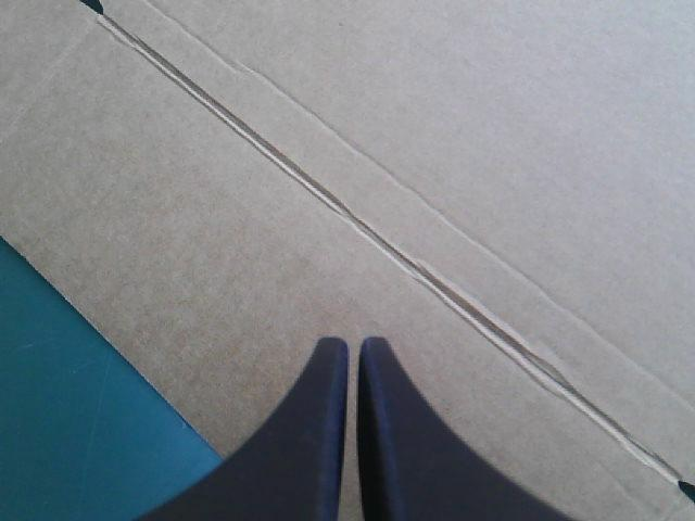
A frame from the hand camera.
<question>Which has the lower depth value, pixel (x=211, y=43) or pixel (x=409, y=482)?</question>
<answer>Pixel (x=409, y=482).</answer>
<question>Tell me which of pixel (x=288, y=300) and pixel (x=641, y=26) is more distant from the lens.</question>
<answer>Pixel (x=641, y=26).</answer>
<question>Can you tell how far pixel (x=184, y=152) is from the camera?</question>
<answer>About 241 millimeters.</answer>
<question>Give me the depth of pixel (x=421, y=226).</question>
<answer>About 227 millimeters.</answer>
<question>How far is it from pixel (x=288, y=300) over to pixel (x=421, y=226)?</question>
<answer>About 64 millimeters.</answer>
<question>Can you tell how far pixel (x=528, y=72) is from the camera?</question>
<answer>About 253 millimeters.</answer>
